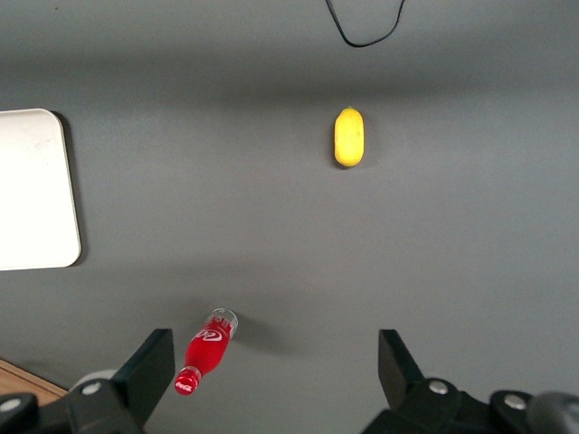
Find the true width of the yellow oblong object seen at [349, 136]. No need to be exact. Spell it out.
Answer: forty-one millimetres
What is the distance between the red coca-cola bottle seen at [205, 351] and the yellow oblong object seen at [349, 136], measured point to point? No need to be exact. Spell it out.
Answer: three hundred fifty-five millimetres
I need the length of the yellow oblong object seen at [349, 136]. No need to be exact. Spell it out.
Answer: eighty-five millimetres
